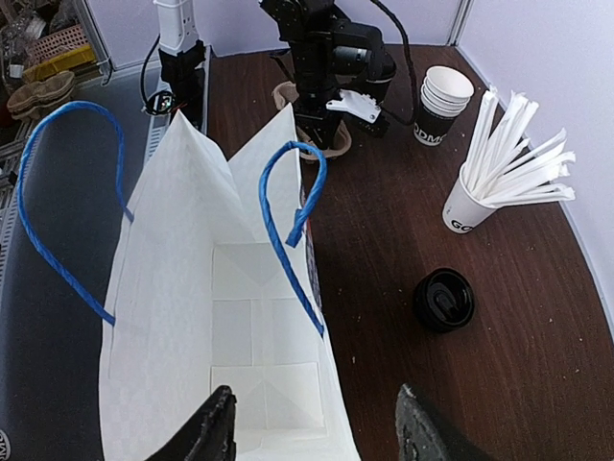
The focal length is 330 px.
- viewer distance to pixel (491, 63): 718 millimeters
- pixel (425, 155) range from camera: 594 millimeters
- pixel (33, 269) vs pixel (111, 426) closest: pixel (111, 426)
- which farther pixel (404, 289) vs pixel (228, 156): pixel (228, 156)
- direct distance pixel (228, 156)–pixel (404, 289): 384 millimeters
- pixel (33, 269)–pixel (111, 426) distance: 511 millimeters
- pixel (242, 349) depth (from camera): 425 millimeters
